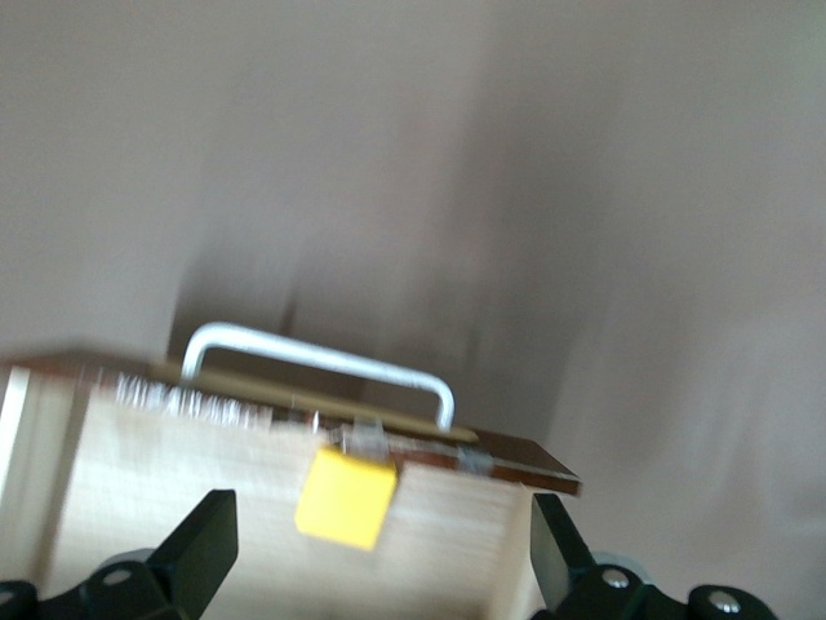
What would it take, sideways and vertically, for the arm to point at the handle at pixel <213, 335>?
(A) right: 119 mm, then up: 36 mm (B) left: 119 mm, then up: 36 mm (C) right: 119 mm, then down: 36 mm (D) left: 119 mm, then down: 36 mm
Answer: B
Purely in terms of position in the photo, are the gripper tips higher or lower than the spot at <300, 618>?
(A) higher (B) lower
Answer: A
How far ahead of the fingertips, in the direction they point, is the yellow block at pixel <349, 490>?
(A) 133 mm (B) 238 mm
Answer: A
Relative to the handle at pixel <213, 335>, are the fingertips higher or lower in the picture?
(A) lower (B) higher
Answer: A
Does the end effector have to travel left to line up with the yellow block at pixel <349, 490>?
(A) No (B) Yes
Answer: B
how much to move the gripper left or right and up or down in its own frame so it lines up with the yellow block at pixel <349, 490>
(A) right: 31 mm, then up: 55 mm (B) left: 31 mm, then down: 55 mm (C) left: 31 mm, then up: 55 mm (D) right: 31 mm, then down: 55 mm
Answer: B
